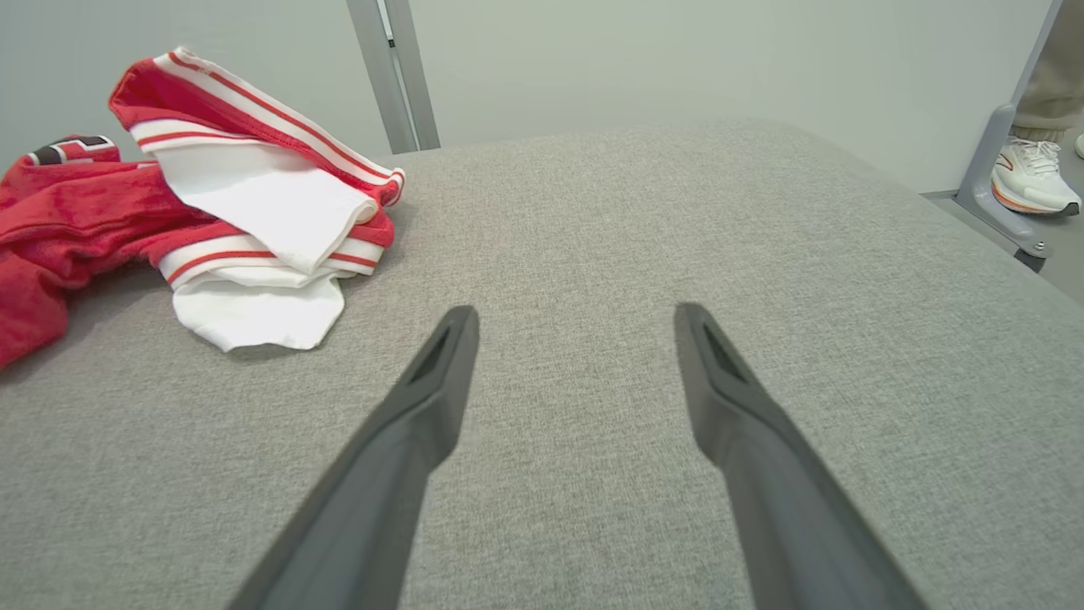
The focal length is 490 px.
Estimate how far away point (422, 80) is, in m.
0.701
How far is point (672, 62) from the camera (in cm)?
72.2
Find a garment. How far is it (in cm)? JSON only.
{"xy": [256, 166], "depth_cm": 25.8}
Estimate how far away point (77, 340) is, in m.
0.250
